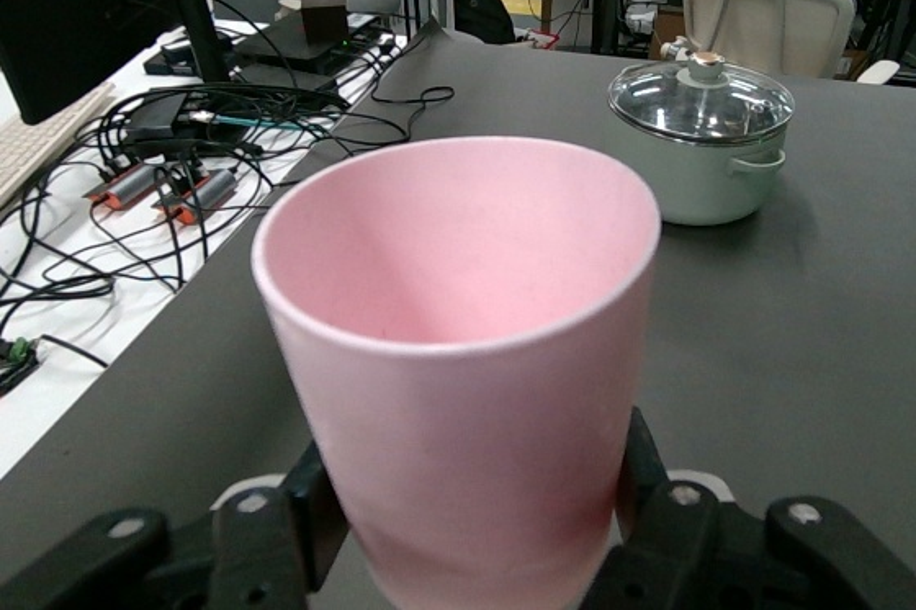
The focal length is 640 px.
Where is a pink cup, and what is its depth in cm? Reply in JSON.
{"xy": [455, 283], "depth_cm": 15.0}
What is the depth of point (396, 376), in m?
0.083
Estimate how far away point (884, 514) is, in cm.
52.8
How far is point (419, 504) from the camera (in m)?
0.098
